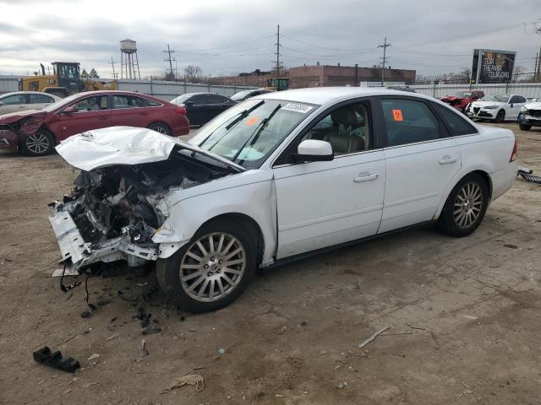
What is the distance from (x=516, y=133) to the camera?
15.9 meters

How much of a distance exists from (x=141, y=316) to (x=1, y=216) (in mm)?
3841

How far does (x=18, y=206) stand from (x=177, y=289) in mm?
4515

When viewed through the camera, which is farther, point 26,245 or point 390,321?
point 26,245

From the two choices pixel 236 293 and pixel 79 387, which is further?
pixel 236 293

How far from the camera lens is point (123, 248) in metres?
3.16

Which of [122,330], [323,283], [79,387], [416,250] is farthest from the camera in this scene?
[416,250]

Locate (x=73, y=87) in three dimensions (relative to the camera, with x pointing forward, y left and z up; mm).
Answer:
(25234, 11795, 6895)

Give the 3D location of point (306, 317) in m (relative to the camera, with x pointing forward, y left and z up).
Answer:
(3.32, -0.28, -0.91)

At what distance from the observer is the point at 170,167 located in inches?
146

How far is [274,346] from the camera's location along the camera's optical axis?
2977mm

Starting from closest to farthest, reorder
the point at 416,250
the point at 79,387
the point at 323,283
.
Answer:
the point at 79,387, the point at 323,283, the point at 416,250

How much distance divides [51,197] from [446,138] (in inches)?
234

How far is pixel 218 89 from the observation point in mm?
41125

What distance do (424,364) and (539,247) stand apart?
9.12 feet

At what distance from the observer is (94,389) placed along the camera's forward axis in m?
2.58

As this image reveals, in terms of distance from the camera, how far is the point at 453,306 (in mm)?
3459

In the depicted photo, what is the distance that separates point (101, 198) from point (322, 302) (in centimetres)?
223

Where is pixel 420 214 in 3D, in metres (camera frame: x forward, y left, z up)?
(4.43, -1.57, -0.13)

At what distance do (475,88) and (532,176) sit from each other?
33.2m

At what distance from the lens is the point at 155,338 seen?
307 centimetres

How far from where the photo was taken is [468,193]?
475 centimetres

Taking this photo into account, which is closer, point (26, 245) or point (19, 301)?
point (19, 301)
